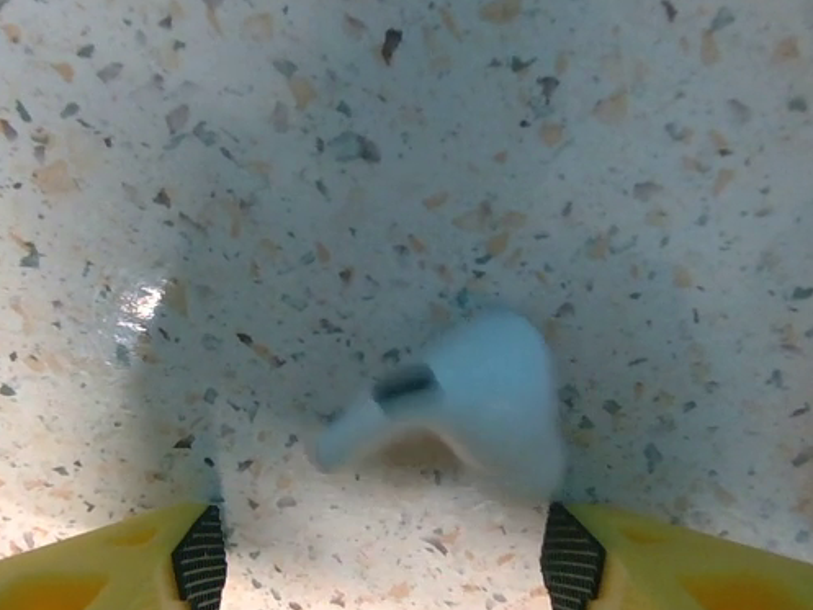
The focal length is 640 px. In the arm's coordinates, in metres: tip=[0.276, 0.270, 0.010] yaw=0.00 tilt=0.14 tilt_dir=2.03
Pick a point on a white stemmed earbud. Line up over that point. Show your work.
White stemmed earbud: pixel (470, 394)
Going straight down, the gripper lands at: (386, 533)
Gap right in the image ≈ 0.010 m
Gap up in the image ≈ 0.027 m
Image right, in the arm's axes = (cos(yaw), sin(yaw)) = (cos(0.00), sin(0.00)) = (1.000, 0.000)
Image up, in the arm's axes = (-sin(yaw), cos(yaw)) = (0.000, 1.000)
Move = gap right × image right + gap up × image up = 0.010 × (1.000, 0.000) + 0.027 × (0.000, 1.000) = (0.010, 0.027) m
Goal = tip + move = (0.276, 0.270) + (0.010, 0.027) = (0.286, 0.297) m
Length of the move = √(0.010² + 0.027²) = 0.029 m
Lined up before moving (within 0.02 m)? 0.029 ≥ 0.02, so no
